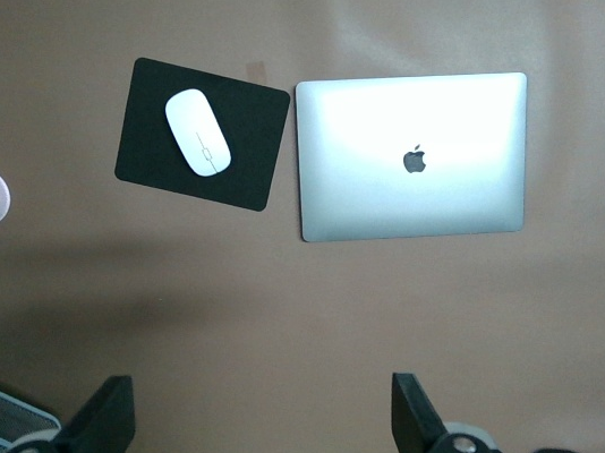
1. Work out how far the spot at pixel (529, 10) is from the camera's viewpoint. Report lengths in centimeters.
56.6 centimeters
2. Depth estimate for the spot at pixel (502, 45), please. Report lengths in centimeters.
57.2 centimeters
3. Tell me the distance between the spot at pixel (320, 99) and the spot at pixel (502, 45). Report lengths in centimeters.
24.9 centimeters
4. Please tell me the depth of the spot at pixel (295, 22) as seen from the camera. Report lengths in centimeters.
55.6 centimeters
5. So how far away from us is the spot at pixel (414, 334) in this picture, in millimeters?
631 millimeters
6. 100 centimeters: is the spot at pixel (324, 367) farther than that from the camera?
no
